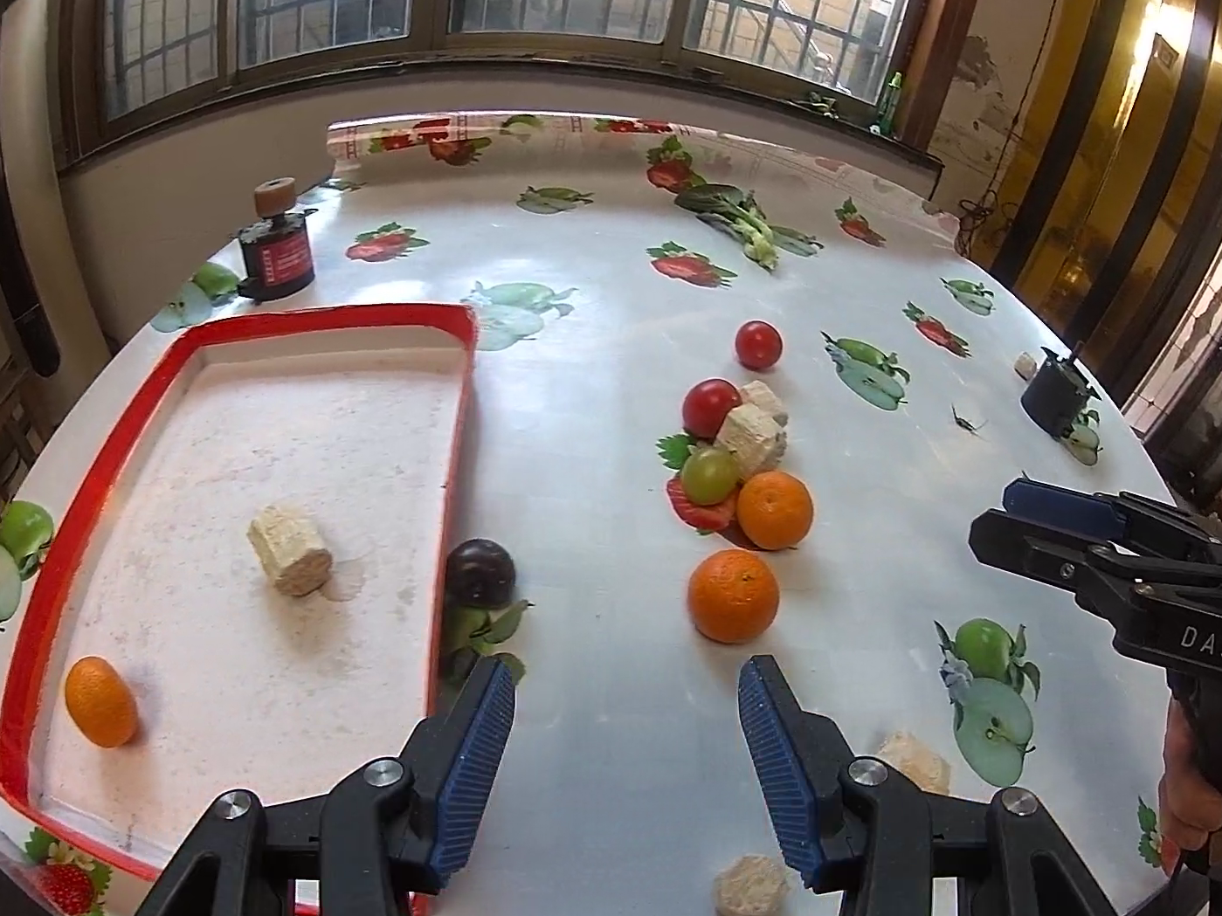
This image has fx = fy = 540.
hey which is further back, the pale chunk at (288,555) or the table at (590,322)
the table

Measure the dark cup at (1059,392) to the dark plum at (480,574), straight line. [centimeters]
about 49.6 cm

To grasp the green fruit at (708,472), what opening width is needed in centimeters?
about 2.8 cm

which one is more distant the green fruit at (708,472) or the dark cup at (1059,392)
the dark cup

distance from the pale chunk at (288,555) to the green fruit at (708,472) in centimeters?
about 18.2 cm

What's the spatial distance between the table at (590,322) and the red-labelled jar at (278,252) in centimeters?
about 24.7 cm

